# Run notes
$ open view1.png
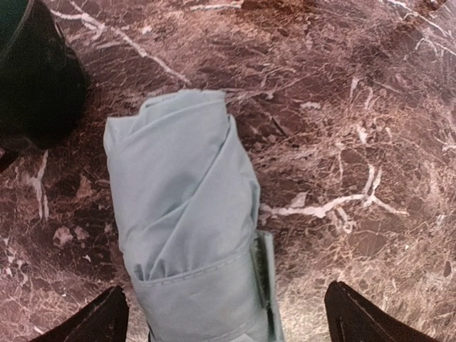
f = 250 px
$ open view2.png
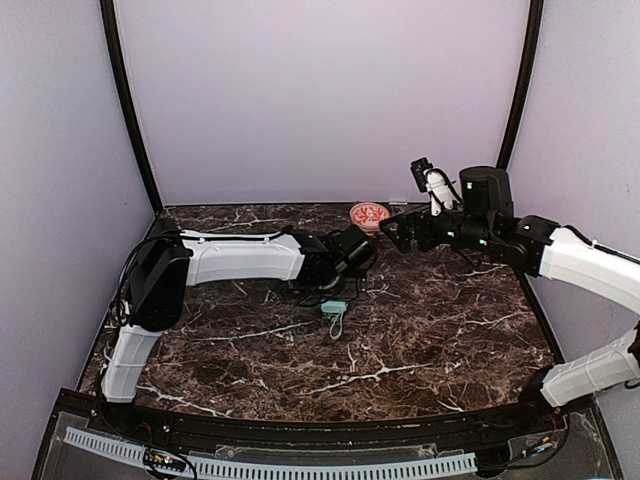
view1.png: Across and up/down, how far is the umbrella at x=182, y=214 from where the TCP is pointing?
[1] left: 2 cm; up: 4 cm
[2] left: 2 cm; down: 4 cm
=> 1
